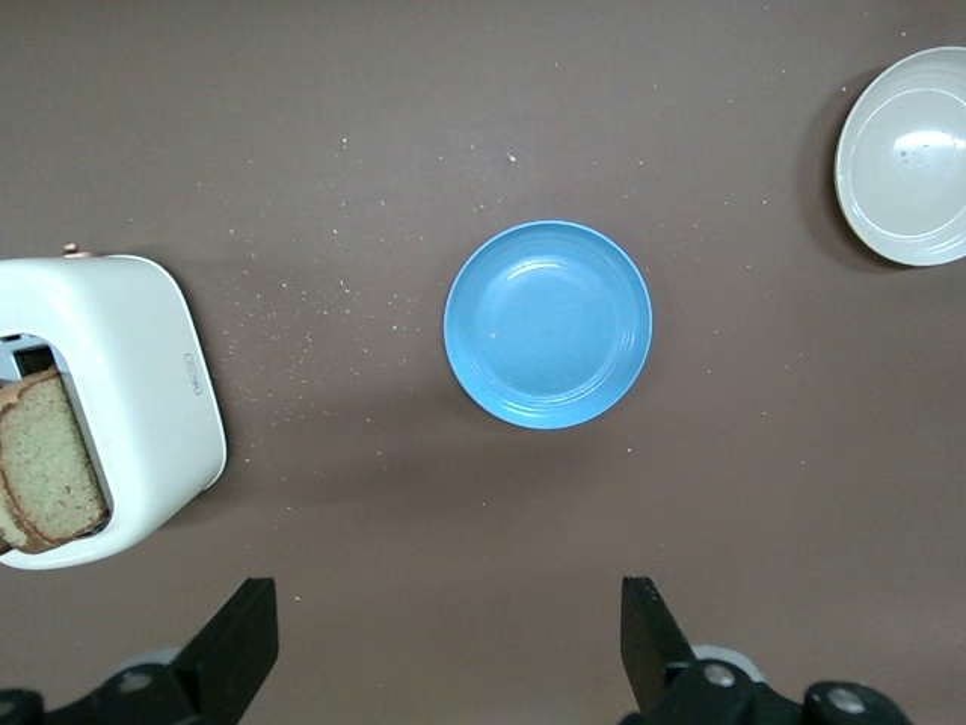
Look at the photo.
[INFO] forward reach from the gripper tips to the brown-crusted bread slice at 52,497: 8.0 inches
[INFO] the brown-crusted bread slice at 52,497 left or right of hand: Left
